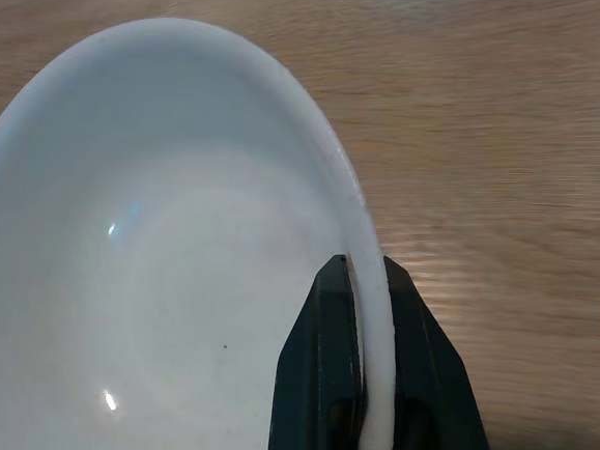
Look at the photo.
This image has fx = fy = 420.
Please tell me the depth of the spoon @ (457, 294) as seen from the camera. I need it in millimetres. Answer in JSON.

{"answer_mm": null}

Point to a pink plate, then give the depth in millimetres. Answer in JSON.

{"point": null, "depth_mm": null}

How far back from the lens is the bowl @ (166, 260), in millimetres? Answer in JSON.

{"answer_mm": 131}

